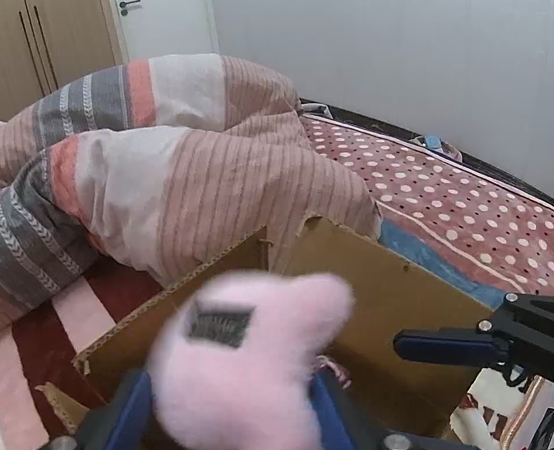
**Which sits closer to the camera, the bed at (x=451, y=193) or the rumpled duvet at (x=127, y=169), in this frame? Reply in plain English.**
That's the rumpled duvet.

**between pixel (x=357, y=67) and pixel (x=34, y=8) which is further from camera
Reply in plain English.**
My answer is pixel (x=357, y=67).

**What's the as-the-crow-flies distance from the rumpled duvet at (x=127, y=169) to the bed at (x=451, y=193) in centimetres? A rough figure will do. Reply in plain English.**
Approximately 51cm.

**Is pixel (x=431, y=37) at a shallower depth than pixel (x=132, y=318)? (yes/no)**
no

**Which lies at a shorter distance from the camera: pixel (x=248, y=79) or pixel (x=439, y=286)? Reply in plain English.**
Pixel (x=439, y=286), by the look of it.

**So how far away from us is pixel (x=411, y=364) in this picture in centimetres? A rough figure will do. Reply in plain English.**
19cm from the camera.

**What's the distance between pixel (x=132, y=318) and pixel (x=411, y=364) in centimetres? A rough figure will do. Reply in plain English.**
They're about 16cm apart.

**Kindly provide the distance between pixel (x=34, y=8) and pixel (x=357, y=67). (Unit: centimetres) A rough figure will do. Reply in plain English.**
Estimated: 186cm.

